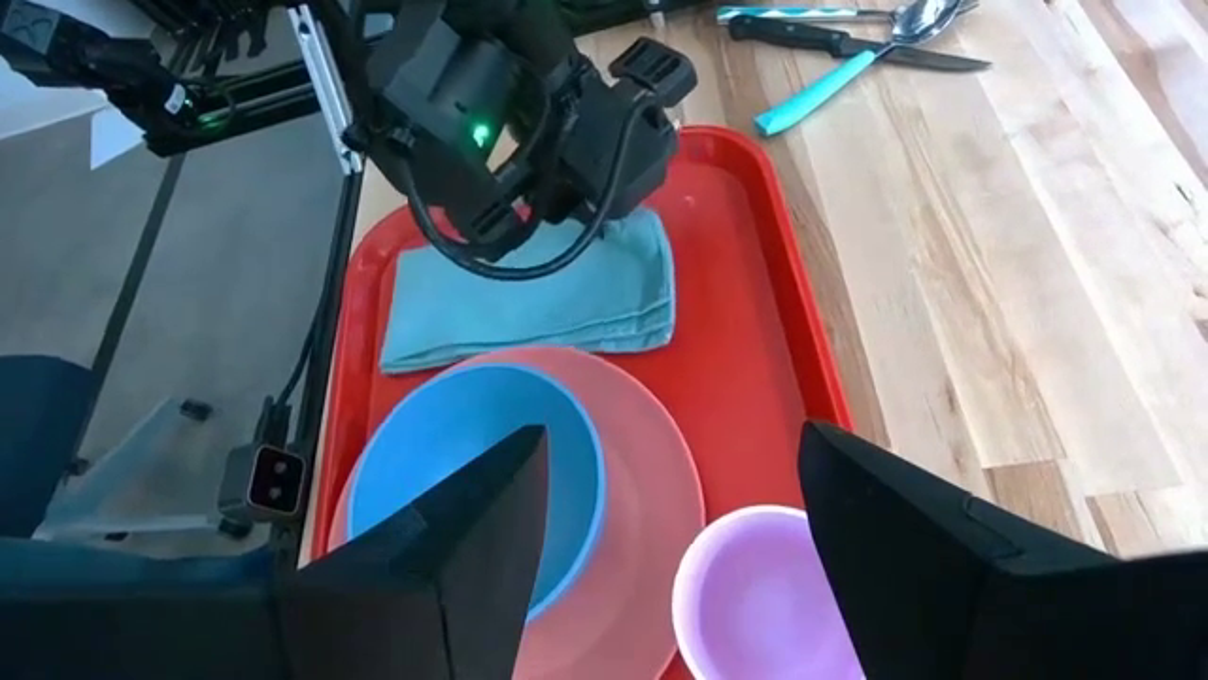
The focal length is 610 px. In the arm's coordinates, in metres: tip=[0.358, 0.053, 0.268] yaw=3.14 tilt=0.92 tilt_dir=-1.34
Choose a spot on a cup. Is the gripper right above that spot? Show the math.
Cup: pixel (767, 605)
Going straight down, the gripper lands at: (773, 602)
Offset right in the picture ≈ -0.003 m
Offset up in the picture ≈ -0.001 m
Picture right, in the arm's axes = (cos(yaw), sin(yaw)) = (cos(3.14), sin(3.14)) = (-1.000, 0.002)
Picture up, in the arm's axes = (-sin(yaw), cos(yaw)) = (-0.002, -1.000)
Move = offset right × picture right + offset up × picture up = -0.003 × (-1.000, 0.002) + (-0.001) × (-0.002, -1.000) = (0.003, 0.001) m
New position = tip + move = (0.358, 0.053) + (0.003, 0.001) = (0.361, 0.054) m
Distance to move = √(0.003² + 0.001²) = 0.003 m
Lined up (within 0.02 m)? 0.003 < 0.02, so yes
